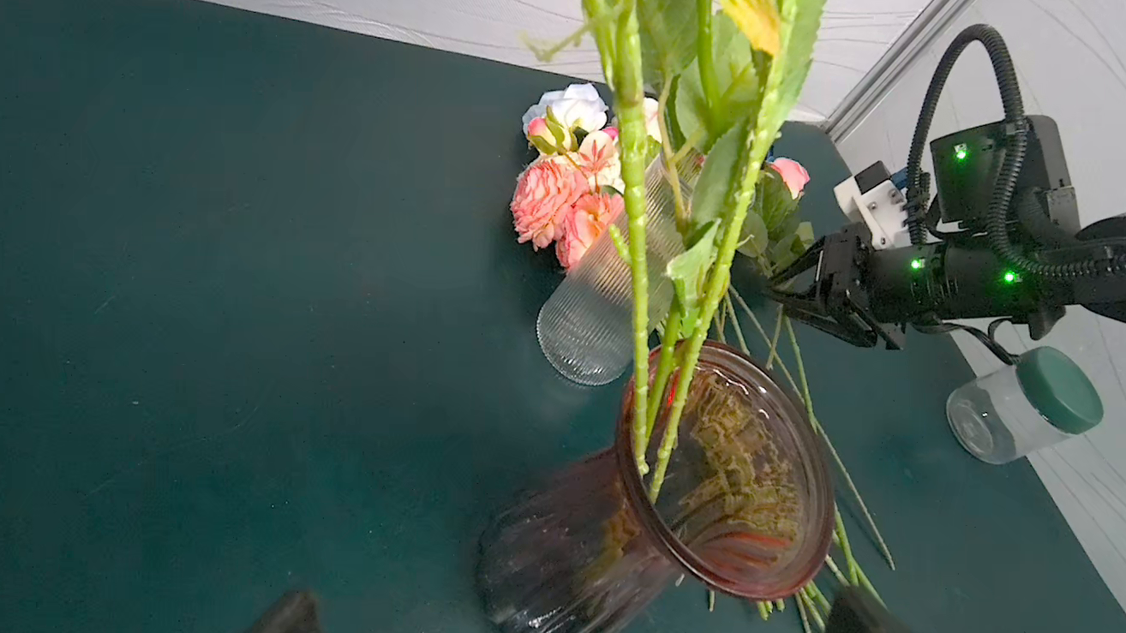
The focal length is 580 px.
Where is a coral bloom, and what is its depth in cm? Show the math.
Position in the image: (549, 183)
Opposite edges: (518, 236), (568, 161)
Apparent size = √((568 - 518)² + (236 - 161)²) = 90 px
Actual size ≈ 7.2 cm
Distance = focal length · actual size / apparent size = 580 · 7.2 / 90 = 46.4 cm
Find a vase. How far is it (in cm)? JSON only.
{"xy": [583, 551], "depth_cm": 27.1}
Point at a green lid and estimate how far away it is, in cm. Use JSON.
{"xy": [1057, 387], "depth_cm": 55.3}
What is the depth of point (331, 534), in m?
0.346
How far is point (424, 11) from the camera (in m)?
0.603
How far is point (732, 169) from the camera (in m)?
0.161
